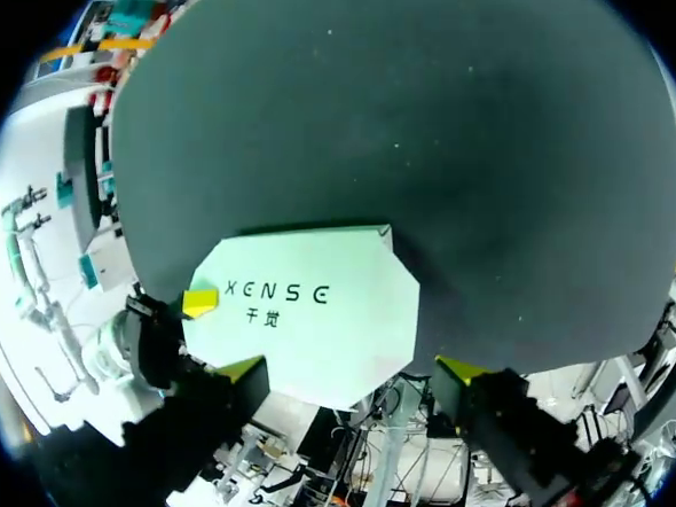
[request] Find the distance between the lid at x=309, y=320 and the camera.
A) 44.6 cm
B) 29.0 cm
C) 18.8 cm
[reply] C
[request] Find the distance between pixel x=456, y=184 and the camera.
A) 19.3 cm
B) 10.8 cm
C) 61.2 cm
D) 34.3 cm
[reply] A
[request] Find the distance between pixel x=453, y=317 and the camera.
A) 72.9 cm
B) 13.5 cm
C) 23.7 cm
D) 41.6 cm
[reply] C
